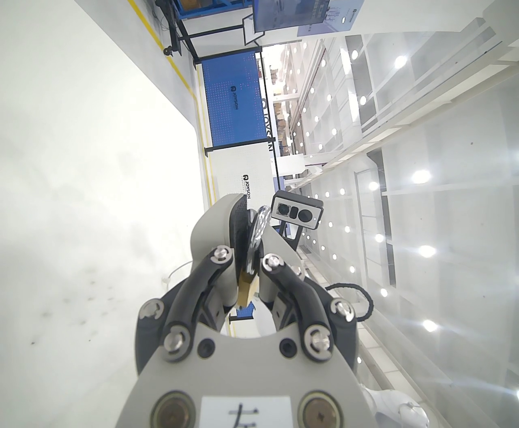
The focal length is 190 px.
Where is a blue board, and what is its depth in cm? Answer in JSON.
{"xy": [231, 78], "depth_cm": 283.8}
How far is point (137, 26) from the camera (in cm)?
139.9
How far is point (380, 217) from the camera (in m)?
6.361
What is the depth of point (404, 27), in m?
2.442
